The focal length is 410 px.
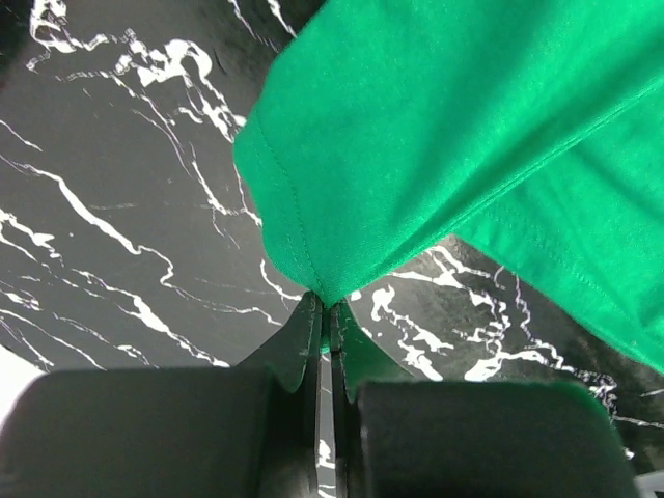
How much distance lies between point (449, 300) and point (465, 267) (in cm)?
2.2

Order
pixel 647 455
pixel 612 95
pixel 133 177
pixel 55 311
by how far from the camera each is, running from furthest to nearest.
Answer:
pixel 55 311, pixel 133 177, pixel 612 95, pixel 647 455

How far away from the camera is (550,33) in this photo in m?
0.128

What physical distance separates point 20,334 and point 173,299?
121 mm

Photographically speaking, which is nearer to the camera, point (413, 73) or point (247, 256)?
point (413, 73)

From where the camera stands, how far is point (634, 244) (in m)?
0.176

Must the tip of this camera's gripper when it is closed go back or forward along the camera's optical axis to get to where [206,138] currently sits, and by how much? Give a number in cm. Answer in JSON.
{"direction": "forward", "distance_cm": 2.3}

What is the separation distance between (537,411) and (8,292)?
0.295 meters

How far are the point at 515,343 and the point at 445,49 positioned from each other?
15.6 centimetres

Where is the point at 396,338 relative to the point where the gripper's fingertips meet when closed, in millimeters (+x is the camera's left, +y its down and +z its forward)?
(-37, 29, 76)

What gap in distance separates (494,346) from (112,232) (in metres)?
0.211

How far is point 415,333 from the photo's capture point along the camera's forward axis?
0.222m

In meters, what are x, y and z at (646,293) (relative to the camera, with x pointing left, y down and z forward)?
(-0.148, 0.019, 0.188)

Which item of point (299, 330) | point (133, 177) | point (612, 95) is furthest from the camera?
point (133, 177)

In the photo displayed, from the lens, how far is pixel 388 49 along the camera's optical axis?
0.452 ft

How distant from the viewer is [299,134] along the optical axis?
150mm

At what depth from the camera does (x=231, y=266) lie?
210mm

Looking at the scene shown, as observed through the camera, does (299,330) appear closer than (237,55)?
Yes

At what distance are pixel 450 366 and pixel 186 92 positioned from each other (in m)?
0.196

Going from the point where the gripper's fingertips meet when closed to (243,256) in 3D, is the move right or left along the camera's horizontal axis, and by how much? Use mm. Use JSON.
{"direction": "left", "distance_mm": 44}

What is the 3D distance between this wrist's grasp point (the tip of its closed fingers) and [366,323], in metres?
0.039

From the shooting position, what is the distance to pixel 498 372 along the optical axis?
23.2cm

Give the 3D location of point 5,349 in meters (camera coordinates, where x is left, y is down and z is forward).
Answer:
(0.221, 0.065, 0.270)

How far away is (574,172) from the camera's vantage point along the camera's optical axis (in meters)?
0.161

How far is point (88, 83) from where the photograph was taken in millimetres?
165

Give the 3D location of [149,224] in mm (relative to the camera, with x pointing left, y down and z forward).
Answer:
(92, -14, 201)

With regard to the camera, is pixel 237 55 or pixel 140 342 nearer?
pixel 237 55
